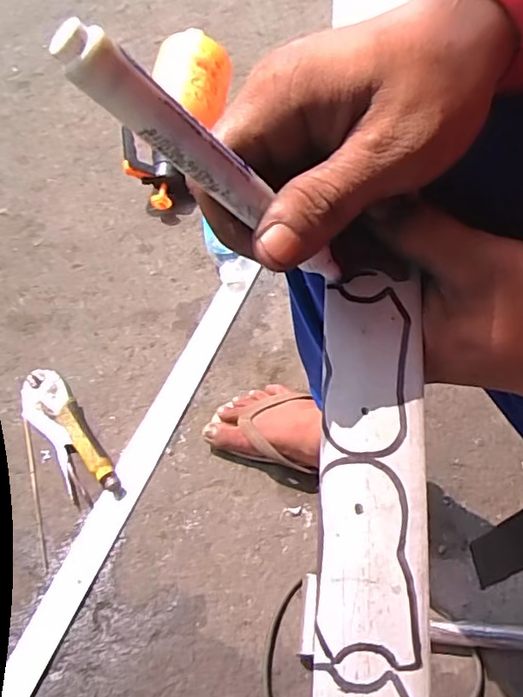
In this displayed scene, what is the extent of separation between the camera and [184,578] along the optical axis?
588 millimetres

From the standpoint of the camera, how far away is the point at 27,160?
1.006m

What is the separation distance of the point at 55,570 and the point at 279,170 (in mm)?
560

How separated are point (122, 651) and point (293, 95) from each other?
55.9 cm

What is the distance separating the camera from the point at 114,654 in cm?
54.9

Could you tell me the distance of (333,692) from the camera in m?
0.185

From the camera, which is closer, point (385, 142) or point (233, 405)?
point (385, 142)

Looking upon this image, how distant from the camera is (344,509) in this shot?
0.203 meters

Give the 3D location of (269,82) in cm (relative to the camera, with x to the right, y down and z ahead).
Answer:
(0.3, -8.6, 17.7)

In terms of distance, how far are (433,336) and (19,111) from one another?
113.6cm

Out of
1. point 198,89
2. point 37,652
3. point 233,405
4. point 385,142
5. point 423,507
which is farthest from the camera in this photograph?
point 198,89

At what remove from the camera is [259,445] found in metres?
0.640

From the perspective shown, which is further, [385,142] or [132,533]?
[132,533]

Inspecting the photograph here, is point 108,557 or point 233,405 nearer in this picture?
point 108,557

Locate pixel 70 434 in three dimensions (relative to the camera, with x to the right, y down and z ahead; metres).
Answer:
(-0.233, 0.105, 0.667)

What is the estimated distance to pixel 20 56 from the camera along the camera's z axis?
1.202 meters

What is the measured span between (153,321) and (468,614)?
0.533 meters

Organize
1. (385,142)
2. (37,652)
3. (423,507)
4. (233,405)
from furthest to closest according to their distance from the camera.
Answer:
(233,405), (37,652), (423,507), (385,142)

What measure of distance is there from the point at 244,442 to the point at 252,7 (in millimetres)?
1133

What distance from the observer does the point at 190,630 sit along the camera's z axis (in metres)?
0.560

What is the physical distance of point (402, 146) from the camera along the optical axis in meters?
0.176

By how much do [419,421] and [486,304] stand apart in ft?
0.171

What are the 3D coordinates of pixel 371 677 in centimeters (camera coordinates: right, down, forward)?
(3.8, 11.2, 18.6)
